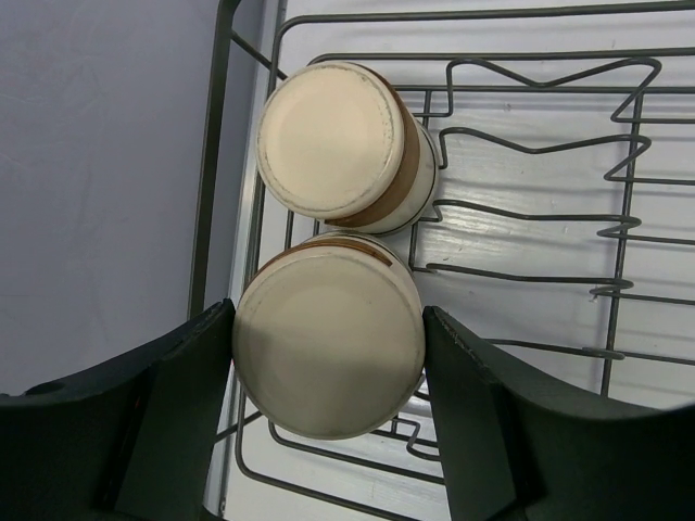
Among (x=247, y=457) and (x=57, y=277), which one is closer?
(x=57, y=277)

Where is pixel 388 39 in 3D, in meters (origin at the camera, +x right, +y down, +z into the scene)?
(0.028, -0.147, 0.277)

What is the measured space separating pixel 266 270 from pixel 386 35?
0.708 ft

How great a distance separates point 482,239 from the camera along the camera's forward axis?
0.856ft

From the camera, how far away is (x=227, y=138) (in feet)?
0.974

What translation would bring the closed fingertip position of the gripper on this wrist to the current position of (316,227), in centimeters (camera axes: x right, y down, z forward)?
(-1.4, -4.2, 13.5)

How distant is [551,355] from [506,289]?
0.151 ft

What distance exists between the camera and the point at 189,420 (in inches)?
4.02

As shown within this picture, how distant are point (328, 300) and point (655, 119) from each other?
0.205 m

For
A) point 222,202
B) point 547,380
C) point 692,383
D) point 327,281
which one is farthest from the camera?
point 222,202

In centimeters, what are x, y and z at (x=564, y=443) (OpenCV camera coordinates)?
(2.7, 2.3, 5.3)

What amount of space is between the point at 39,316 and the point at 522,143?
0.905 feet

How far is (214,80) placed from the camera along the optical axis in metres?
0.184

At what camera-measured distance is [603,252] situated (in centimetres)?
24.2

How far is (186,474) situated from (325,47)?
27.5 cm

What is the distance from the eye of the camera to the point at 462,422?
9.8 cm

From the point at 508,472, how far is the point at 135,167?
243 mm

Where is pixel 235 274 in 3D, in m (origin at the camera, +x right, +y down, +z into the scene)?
(-0.081, 0.008, 0.312)

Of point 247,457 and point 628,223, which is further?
point 247,457

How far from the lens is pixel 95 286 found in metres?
0.227

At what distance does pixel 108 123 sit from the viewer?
22.1 cm

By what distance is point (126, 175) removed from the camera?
0.237m

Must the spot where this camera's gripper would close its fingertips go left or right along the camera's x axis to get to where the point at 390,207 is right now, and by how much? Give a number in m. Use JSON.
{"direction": "right", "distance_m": 0.027}

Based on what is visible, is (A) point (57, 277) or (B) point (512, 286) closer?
(A) point (57, 277)

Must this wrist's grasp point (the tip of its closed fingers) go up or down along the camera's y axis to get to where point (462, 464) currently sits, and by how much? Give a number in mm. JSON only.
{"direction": "down", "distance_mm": 29}

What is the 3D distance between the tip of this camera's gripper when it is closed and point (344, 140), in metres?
0.072

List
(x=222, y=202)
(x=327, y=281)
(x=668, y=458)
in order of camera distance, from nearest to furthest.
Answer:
(x=668, y=458) < (x=327, y=281) < (x=222, y=202)
